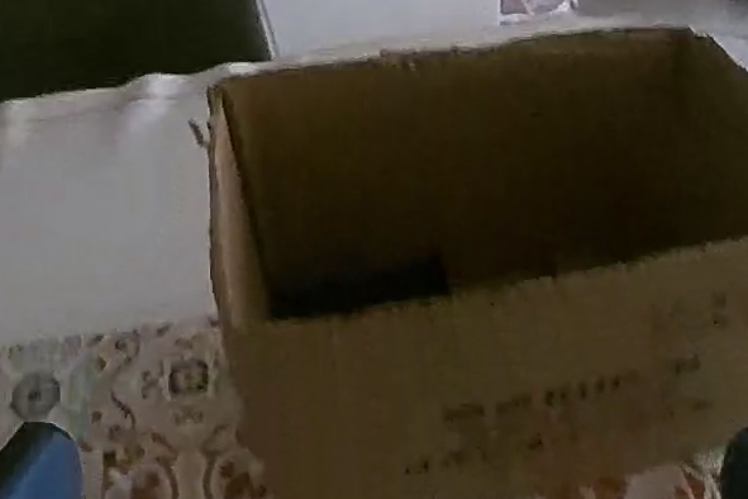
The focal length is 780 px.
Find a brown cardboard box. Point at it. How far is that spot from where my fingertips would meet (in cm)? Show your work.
Where the fingertips would meet: pixel (399, 412), depth ≈ 13.1 cm
Brown cardboard box: pixel (406, 253), depth ≈ 41.0 cm
Ahead = object depth − fingertip depth = 41.0 − 13.1 = 27.9 cm
Right of the fingertips ≈ 0.4 cm
Down from the fingertips ≈ -1.1 cm
Straight-line distance = √(ahead² + right² + down²) = √(27.9² + 0.4² + (-1.1)²) = 27.9 cm
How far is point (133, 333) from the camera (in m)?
0.426
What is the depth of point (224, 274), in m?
0.241
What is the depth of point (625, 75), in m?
0.362
